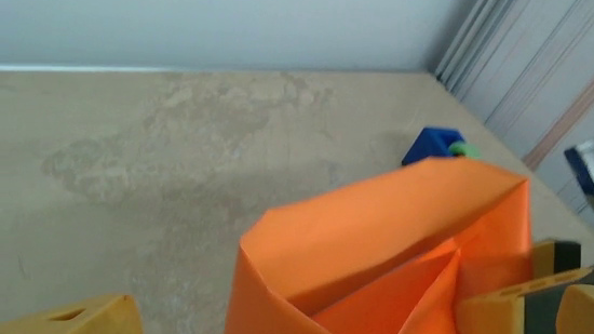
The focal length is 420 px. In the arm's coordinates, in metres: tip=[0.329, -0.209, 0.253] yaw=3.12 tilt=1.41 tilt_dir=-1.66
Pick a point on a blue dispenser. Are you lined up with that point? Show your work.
Blue dispenser: at (435, 144)
Where the gripper would land if it went straight down: below the picture
Gap right in the picture ≈ 0.184 m
Gap up in the picture ≈ 0.368 m
Picture right, in the arm's axes = (cos(yaw), sin(yaw)) = (cos(3.12), sin(3.12)) = (-1.000, 0.022)
Picture up, in the arm's axes = (-sin(yaw), cos(yaw)) = (-0.022, -1.000)
Move = gap right × picture right + gap up × picture up = 0.184 × (-1.000, 0.022) + 0.368 × (-0.022, -1.000) = (-0.192, -0.364) m
New position = tip + move = (0.329, -0.209) + (-0.192, -0.364) = (0.137, -0.573) m
Distance to move = √((-0.192)² + (-0.364)²) = 0.412 m
Lined up (within 0.02 m)? 0.412 ≥ 0.02, so no
